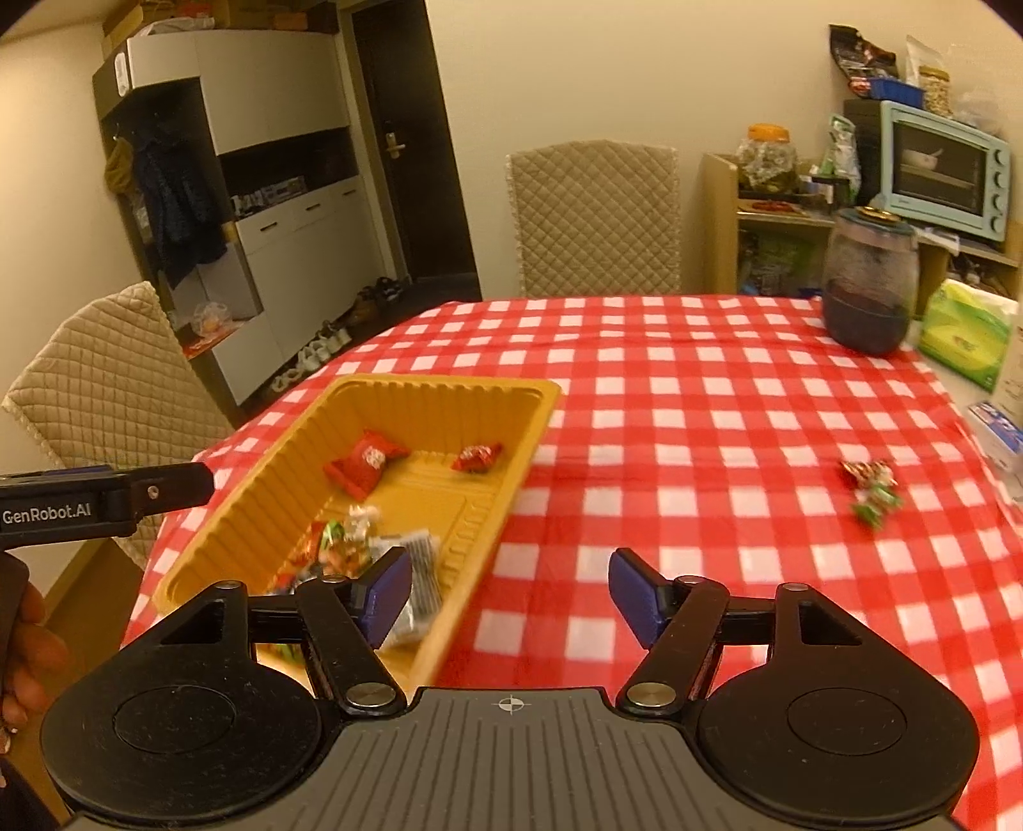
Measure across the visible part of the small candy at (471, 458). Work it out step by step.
True span: about 3.4 cm
Opposite edges: (454, 460), (496, 457)
Span in pixels = sqrt((496 - 454)^2 + (460 - 457)^2) = 42 px
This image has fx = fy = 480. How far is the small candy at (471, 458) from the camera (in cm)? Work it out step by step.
Distance = focal length * true span / span in pixels = 480 * 3.4 / 42 = 38.9 cm
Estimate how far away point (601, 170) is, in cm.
102.4
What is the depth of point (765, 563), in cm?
27.5
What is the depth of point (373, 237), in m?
2.939
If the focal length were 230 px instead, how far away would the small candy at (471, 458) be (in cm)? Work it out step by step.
Distance = focal length * true span / span in pixels = 230 * 3.4 / 42 = 18.6 cm
